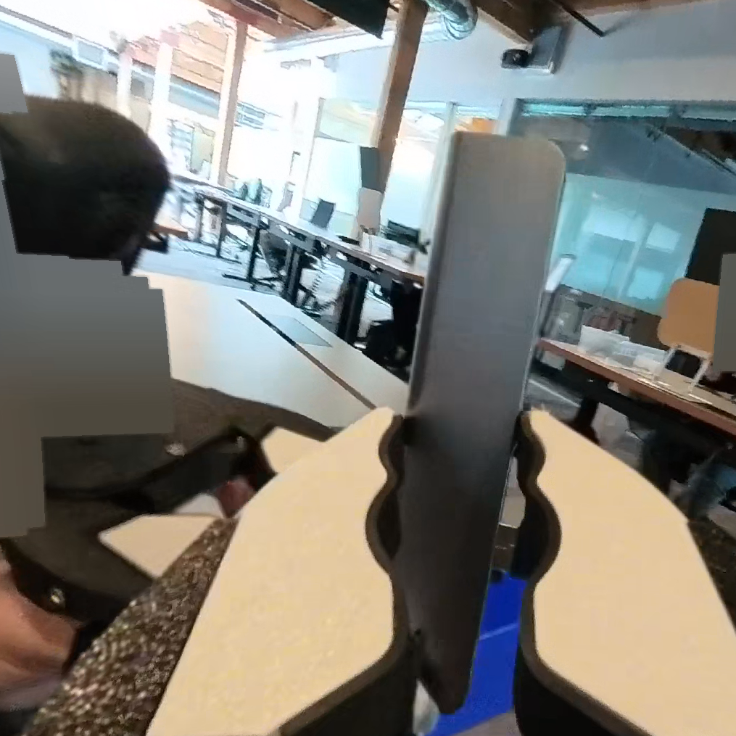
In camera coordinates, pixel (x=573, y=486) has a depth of 10 centimetres.
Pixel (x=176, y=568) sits 9 centimetres from the camera.
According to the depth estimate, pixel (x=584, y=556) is 8 centimetres from the camera.
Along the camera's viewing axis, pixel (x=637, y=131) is 482 centimetres out.
